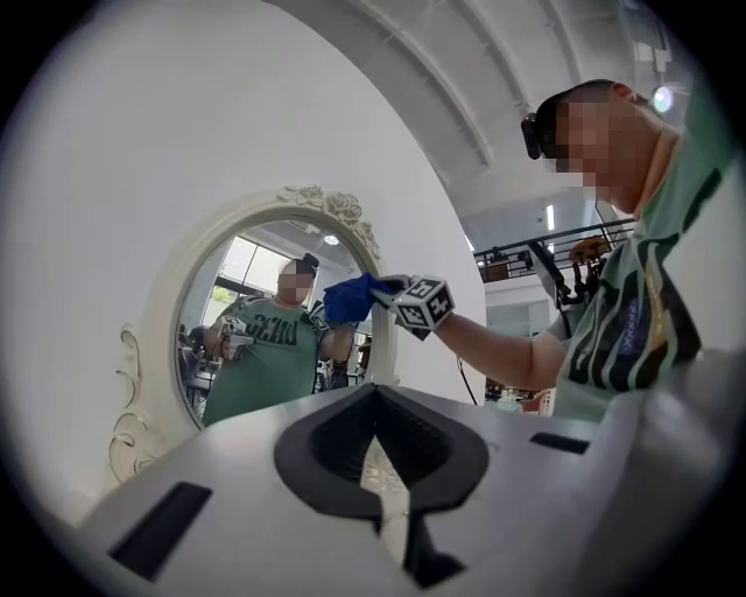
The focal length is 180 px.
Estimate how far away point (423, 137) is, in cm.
334.2
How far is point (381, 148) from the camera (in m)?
0.676
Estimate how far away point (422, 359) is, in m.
0.610
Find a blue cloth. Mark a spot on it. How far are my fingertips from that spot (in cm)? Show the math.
Where the fingertips would meet: at (385, 379), depth ≈ 11.0 cm
Blue cloth: at (347, 303), depth ≈ 40.2 cm
Ahead = object depth − fingertip depth = 40.2 − 11.0 = 29.2 cm
Right of the fingertips ≈ -6.7 cm
Down from the fingertips ≈ -4.1 cm
Total distance = √(ahead² + right² + down²) = √(29.2² + (-6.7)² + (-4.1)²) = 30.2 cm
